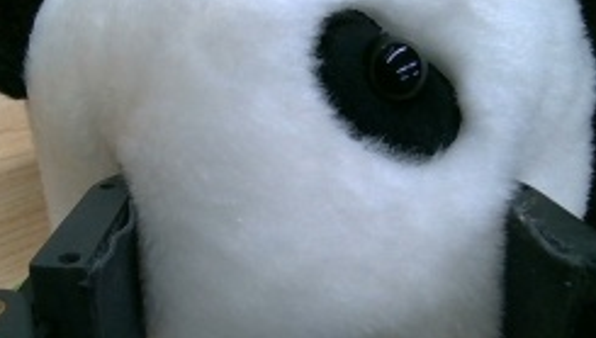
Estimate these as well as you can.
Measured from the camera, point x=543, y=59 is 103 millimetres away.
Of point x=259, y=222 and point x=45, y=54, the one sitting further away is point x=45, y=54.
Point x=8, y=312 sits 64 millimetres from the camera.
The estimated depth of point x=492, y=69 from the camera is 100 millimetres.
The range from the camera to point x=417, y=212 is 93 millimetres.
